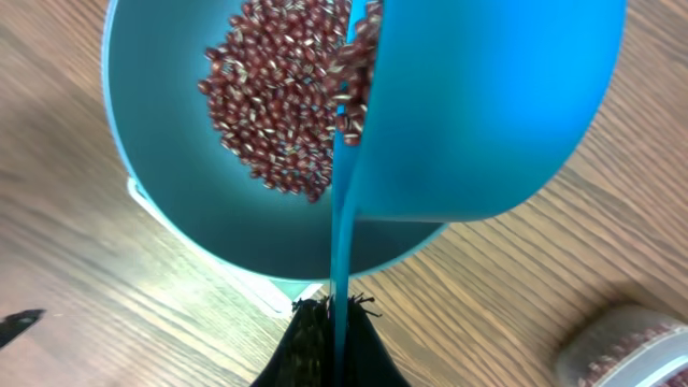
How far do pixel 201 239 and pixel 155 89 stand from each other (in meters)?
0.08

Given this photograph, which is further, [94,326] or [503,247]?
[94,326]

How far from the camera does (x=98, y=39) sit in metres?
0.25

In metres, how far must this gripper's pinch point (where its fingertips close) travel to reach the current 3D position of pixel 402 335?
0.20

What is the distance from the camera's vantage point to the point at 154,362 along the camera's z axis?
29.4 cm

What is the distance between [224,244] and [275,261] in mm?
25

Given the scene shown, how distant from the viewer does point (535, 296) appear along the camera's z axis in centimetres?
25.2

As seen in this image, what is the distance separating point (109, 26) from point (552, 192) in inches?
10.49

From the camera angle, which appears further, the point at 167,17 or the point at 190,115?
the point at 190,115

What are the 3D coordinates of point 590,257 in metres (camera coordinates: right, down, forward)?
(0.175, 0.046, 0.243)

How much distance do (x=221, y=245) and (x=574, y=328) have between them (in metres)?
0.26

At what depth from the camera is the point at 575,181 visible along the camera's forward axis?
9.22 inches

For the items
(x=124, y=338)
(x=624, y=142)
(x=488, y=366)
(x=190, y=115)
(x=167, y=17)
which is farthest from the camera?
(x=124, y=338)

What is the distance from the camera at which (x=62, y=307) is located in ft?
0.96

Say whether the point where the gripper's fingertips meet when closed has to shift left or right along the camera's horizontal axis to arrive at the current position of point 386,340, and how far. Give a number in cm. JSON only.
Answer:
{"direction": "right", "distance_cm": 3.5}

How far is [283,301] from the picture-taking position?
0.833ft

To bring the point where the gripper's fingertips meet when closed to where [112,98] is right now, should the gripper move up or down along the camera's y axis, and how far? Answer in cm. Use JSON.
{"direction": "up", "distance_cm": 7.5}

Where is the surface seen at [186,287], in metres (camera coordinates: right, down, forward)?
(-0.123, 0.076, 0.277)

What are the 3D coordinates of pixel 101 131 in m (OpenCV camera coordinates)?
(-0.179, -0.045, 0.259)

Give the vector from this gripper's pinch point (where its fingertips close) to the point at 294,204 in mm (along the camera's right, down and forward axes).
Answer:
(-27, -27, 111)

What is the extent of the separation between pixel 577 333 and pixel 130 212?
348 mm

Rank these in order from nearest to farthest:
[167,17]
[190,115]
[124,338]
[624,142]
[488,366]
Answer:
[167,17], [190,115], [624,142], [488,366], [124,338]

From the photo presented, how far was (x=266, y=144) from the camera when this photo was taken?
20.3 centimetres

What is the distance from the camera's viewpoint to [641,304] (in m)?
0.25

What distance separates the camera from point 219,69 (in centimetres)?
19.3

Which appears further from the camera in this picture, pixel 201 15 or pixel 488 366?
pixel 488 366

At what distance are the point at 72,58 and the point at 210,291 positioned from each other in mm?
200
